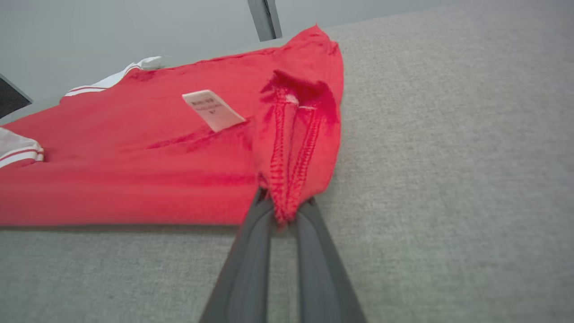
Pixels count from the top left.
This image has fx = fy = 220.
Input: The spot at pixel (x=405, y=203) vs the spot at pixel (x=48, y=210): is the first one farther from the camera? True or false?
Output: False
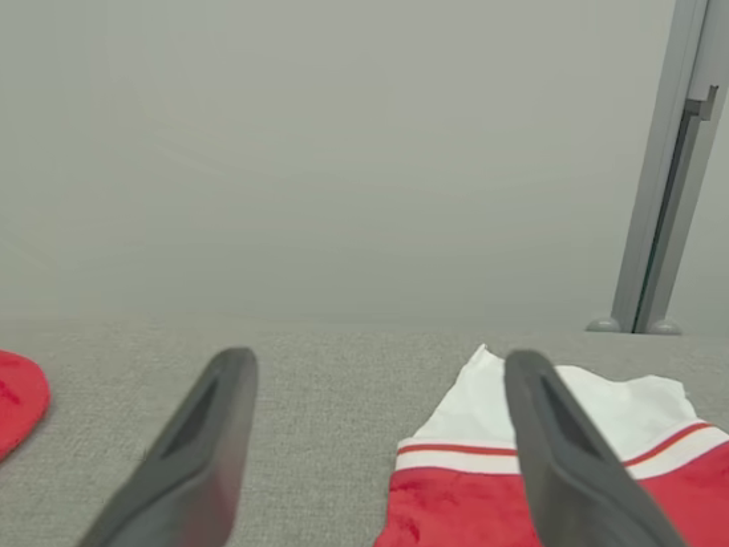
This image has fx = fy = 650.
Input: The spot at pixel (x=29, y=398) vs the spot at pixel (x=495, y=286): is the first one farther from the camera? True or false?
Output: False
